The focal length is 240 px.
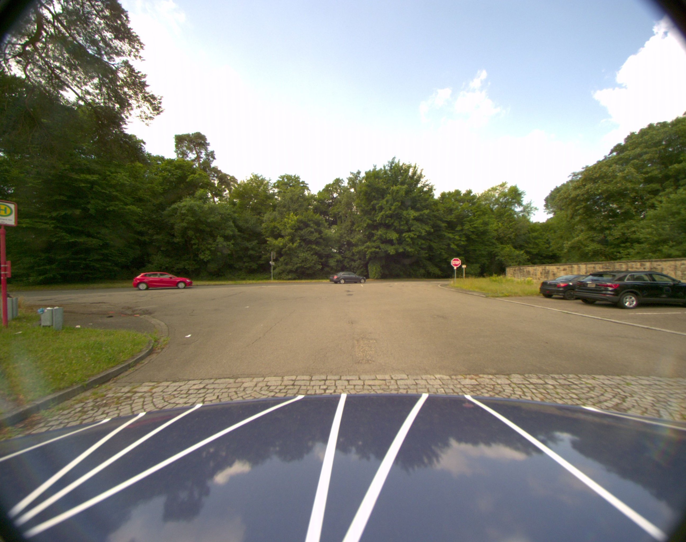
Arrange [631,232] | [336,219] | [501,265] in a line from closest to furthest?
[631,232] < [336,219] < [501,265]

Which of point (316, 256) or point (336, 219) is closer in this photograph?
point (316, 256)

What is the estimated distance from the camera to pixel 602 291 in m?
10.4

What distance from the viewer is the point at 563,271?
69.8ft

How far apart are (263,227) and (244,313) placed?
106ft

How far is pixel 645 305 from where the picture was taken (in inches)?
395

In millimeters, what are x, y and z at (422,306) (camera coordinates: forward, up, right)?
(11102, -1489, 3574)

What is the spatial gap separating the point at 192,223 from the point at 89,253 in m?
9.89

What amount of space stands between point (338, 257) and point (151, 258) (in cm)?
2576

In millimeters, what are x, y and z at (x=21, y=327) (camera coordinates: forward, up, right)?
(6975, -1563, -9345)

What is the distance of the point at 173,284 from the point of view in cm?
2010

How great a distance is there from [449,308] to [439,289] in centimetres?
1217

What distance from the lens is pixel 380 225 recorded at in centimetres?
3799

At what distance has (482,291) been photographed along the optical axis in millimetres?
18656

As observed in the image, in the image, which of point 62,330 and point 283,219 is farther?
point 283,219

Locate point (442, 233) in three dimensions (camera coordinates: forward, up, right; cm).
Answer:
(4107, 686, 1673)

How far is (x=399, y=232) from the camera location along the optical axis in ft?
122

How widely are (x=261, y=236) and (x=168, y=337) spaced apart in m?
43.1

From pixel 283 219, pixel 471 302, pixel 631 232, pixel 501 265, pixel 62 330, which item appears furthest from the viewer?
pixel 501 265

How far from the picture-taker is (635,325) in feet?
25.6

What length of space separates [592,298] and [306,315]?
12569 millimetres

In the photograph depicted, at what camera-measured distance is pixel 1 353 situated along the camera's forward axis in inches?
190

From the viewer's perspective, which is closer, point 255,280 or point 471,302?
point 471,302
